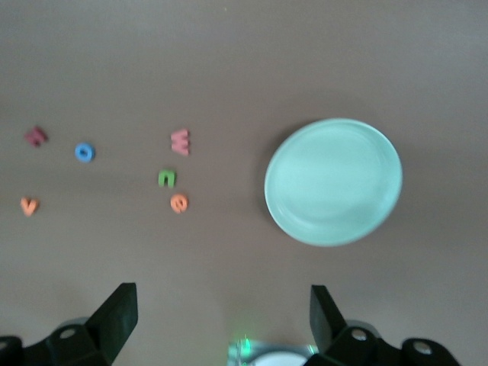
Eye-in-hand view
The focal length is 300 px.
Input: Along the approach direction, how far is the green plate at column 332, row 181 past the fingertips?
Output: 11.3 inches
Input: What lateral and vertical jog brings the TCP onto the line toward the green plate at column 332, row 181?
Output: 5.7 inches right; 1.2 inches up
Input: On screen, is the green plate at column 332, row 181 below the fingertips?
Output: no
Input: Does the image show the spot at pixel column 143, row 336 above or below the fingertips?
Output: below
